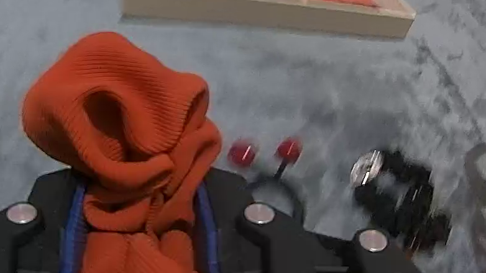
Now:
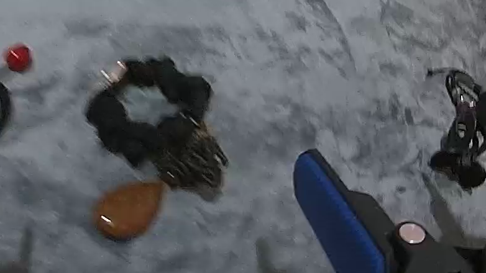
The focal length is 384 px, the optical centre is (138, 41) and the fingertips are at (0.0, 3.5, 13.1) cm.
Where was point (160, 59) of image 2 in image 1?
[393, 150]
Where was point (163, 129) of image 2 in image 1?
[406, 207]
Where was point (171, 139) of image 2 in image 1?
[412, 215]
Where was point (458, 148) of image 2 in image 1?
out of view
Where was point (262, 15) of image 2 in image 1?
[423, 99]
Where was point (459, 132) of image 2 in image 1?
out of view
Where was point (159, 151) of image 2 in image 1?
[406, 224]
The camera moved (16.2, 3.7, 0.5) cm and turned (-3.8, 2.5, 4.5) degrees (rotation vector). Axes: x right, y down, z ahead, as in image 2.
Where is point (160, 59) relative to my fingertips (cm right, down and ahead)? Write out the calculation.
Same point in image 1: (393, 150)
Lens distortion: too large to triangulate
Depth by eye ≈ 22.2 cm
Right of the camera = (x - centre x) · depth / focal length = (160 - 138) · 22.2 / 384 = 1.3 cm
Down from the camera = (y - centre y) · depth / focal length = (59 - 41) · 22.2 / 384 = 1.0 cm
Offset = (right, down, depth) - fingertips = (1.3, 1.0, 22.2) - (0.0, 3.5, 13.1) = (1.3, -2.5, 9.1) cm
Between the fingers? no
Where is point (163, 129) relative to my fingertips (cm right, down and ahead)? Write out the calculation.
Same point in image 1: (406, 207)
Lens distortion: too large to triangulate
Depth by eye ≈ 18.4 cm
Right of the camera = (x - centre x) · depth / focal length = (163 - 138) · 18.4 / 384 = 1.2 cm
Down from the camera = (y - centre y) · depth / focal length = (129 - 41) · 18.4 / 384 = 4.2 cm
Offset = (right, down, depth) - fingertips = (1.2, 4.2, 18.4) - (0.0, 3.5, 13.1) = (1.2, 0.7, 5.3) cm
Between the fingers? no
